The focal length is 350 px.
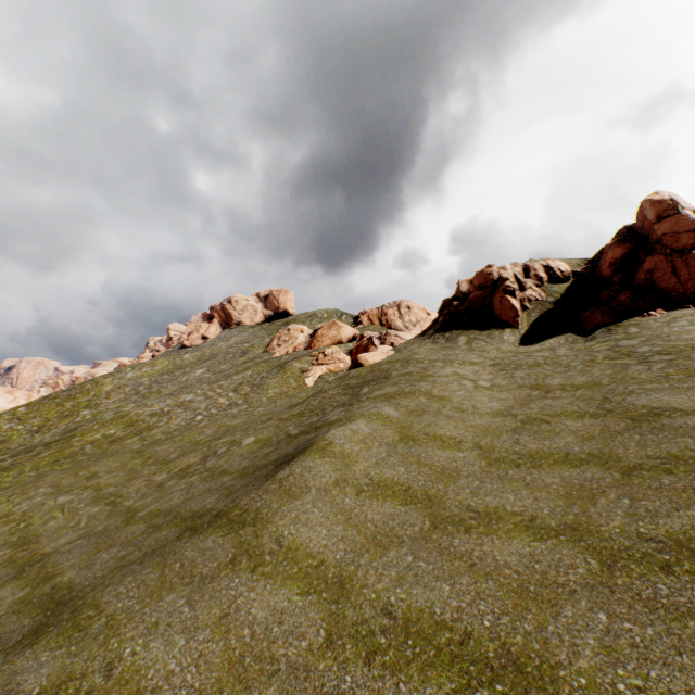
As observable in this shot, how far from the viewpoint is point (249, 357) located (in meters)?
71.1

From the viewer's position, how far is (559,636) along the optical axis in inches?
171

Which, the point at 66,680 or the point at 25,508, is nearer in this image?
the point at 66,680

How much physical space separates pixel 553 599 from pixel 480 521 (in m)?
2.26

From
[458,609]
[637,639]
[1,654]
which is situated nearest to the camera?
[637,639]

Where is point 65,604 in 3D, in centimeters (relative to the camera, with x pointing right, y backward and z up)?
(-647, -798, -590)

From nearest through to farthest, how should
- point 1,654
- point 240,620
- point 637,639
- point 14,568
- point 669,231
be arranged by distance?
point 637,639, point 240,620, point 1,654, point 14,568, point 669,231

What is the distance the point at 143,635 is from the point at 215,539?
247 centimetres

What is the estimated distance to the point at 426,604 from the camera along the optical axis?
17.7ft

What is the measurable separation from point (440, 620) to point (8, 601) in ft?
38.5

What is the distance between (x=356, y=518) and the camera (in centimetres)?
810

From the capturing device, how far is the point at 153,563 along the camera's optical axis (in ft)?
26.2

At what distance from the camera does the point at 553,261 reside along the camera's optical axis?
93.1 ft

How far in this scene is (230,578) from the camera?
6.71 m

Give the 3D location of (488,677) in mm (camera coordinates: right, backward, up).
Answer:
(1660, -4102, -3890)

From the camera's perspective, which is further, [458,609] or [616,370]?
[616,370]

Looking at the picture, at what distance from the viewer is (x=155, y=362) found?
76.6 m

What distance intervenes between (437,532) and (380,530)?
47.5 inches

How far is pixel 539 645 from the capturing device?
4.31 meters

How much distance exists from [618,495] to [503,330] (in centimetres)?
1937

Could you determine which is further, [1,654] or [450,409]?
[450,409]

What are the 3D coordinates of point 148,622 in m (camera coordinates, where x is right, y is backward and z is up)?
(-3.48, -6.07, -4.81)

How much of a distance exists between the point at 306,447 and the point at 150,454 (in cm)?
1733
